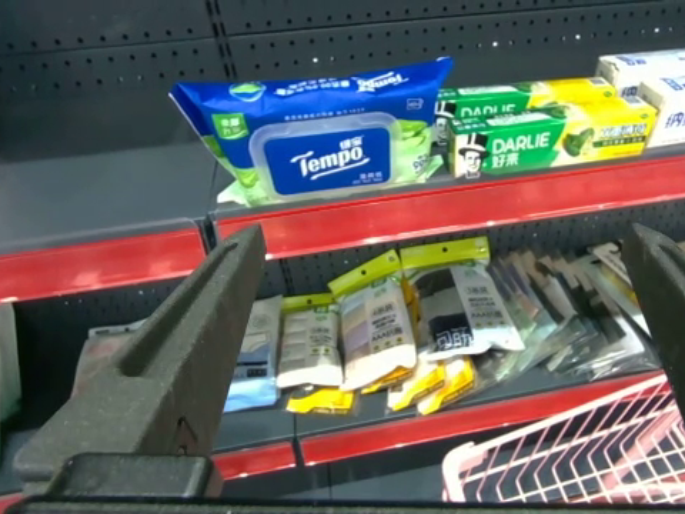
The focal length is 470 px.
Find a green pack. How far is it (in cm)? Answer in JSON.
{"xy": [503, 144], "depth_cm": 44.2}
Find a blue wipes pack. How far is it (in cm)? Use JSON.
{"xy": [316, 137], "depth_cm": 36.5}
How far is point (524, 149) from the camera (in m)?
0.454
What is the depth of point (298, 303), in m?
0.836
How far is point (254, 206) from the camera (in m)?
0.409
